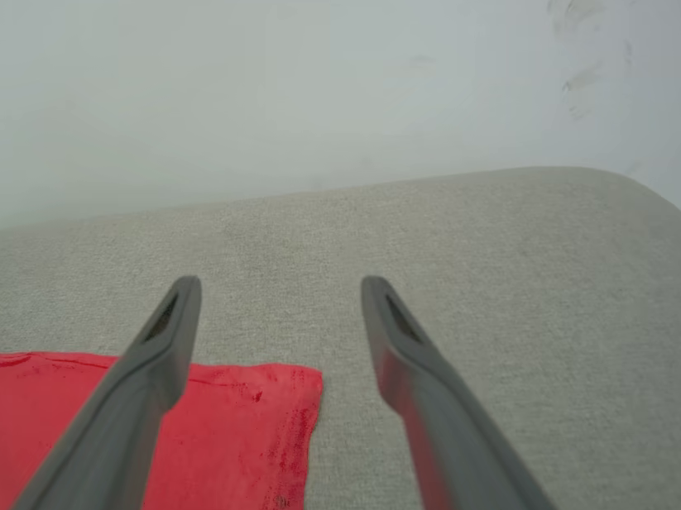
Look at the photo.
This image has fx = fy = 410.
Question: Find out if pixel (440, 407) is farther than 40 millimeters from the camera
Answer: Yes.

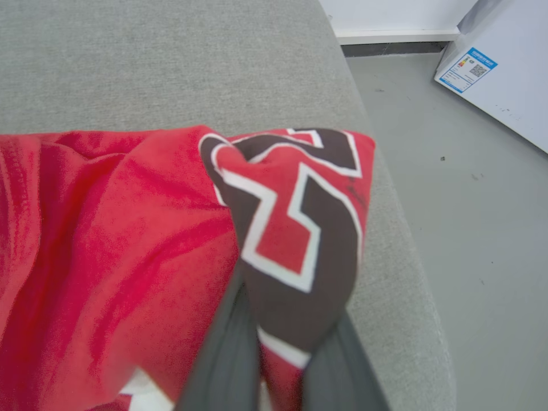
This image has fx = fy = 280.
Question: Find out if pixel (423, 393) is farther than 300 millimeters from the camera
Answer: No.

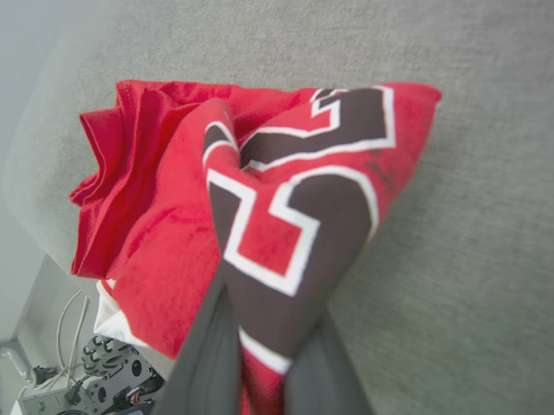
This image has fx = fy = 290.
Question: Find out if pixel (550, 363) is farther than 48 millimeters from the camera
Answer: Yes.

